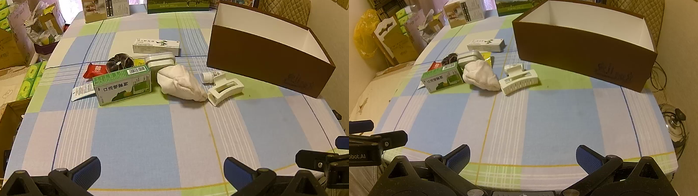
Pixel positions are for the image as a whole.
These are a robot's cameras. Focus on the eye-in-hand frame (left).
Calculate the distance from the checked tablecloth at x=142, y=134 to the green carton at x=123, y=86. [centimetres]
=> 10.4 centimetres
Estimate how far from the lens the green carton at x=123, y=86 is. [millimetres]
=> 366 millimetres
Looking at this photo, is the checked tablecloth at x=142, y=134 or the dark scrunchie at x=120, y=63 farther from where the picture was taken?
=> the dark scrunchie
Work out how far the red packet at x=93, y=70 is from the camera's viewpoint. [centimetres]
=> 42.4 centimetres
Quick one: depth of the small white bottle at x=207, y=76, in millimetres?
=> 410 millimetres
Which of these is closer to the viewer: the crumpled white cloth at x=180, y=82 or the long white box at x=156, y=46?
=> the crumpled white cloth
